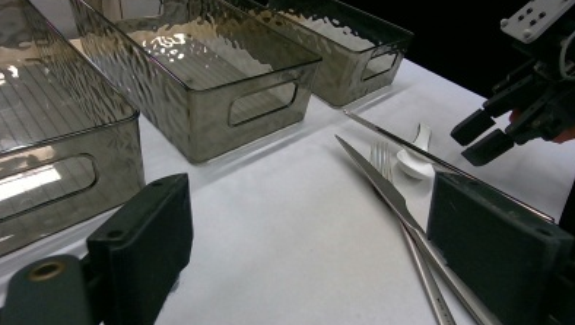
Q: how far is the white tabletop @ <283, 233> from point <348, 63> in real life
Answer in meters. Number only.
A: 0.220
Q: What's nearer the camera in this picture, the white tabletop @ <283, 233> or point <330, 123>?
A: white tabletop @ <283, 233>
Q: Give an estimate of the distance between point <129, 110> and point <10, 21>. Answer in meters. Number only.
A: 0.242
Q: What's the depth to point <231, 152>? Answer in meters. Number only.
A: 0.306
Q: What depth would a depth sensor at the camera report for point <348, 63>? Answer in meters. Number only.
A: 0.366
